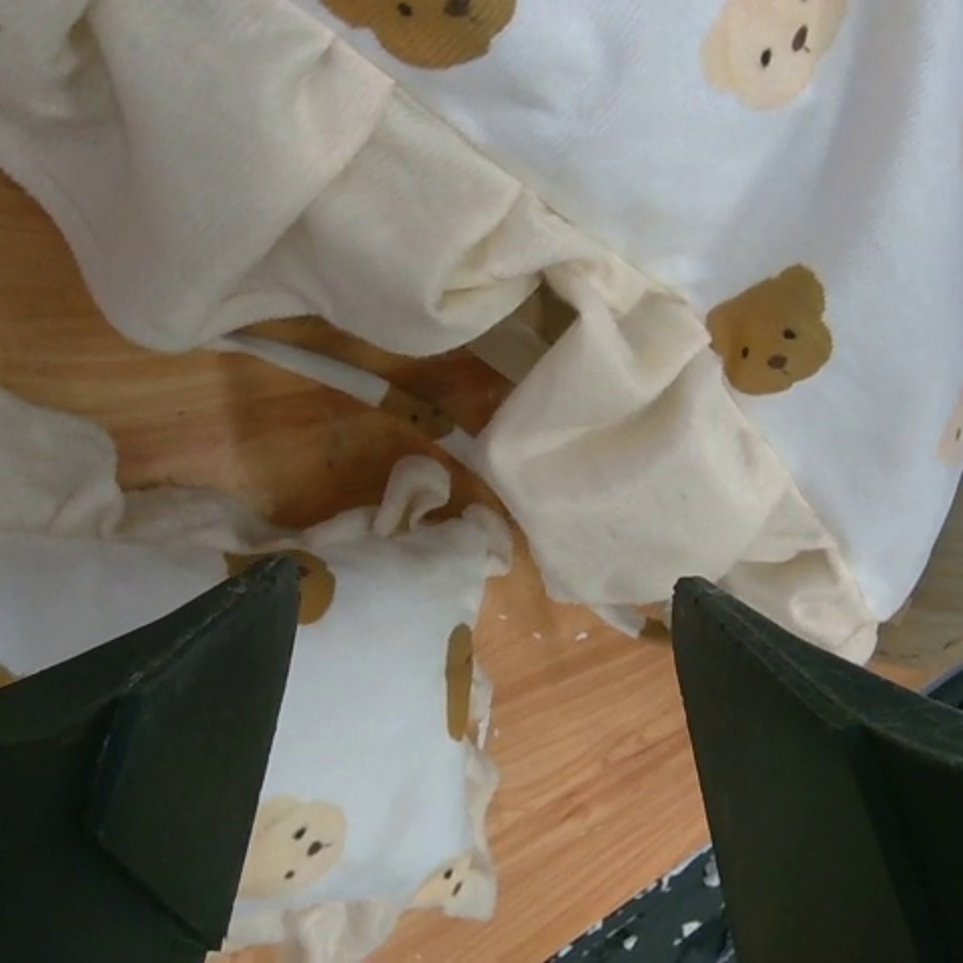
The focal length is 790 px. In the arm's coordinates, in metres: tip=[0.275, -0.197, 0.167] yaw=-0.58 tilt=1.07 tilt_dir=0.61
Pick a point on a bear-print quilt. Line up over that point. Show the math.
Bear-print quilt: at (795, 181)
Going straight down, the gripper lands at: (244, 563)
Error right in the picture ≈ 0.080 m
Error up in the picture ≈ 0.098 m
Picture right, in the arm's axes = (cos(yaw), sin(yaw)) = (cos(-0.58), sin(-0.58)) = (0.836, -0.548)
Picture up, in the arm's axes = (-sin(yaw), cos(yaw)) = (0.548, 0.836)
Move = error right * picture right + error up * picture up = 0.080 * (0.836, -0.548) + 0.098 * (0.548, 0.836) = (0.121, 0.038) m
Goal = tip + move = (0.275, -0.197) + (0.121, 0.038) = (0.396, -0.159) m
Length of the move = sqrt(0.121^2 + 0.038^2) = 0.127 m
Lined up already (within 0.02 m)? 0.127 >= 0.02, so no
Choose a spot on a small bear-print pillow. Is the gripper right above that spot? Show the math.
Small bear-print pillow: at (364, 753)
Going straight down, the gripper lands at: (244, 563)
Error right in the picture ≈ 0.021 m
Error up in the picture ≈ -0.056 m
Picture right, in the arm's axes = (cos(yaw), sin(yaw)) = (cos(-0.58), sin(-0.58)) = (0.836, -0.548)
Picture up, in the arm's axes = (-sin(yaw), cos(yaw)) = (0.548, 0.836)
Move = error right * picture right + error up * picture up = 0.021 * (0.836, -0.548) + (-0.056) * (0.548, 0.836) = (-0.013, -0.058) m
Goal = tip + move = (0.275, -0.197) + (-0.013, -0.058) = (0.262, -0.255) m
Length of the move = sqrt((-0.013)^2 + (-0.058)^2) = 0.059 m
Lined up (within 0.02 m)? 0.059 >= 0.02, so no
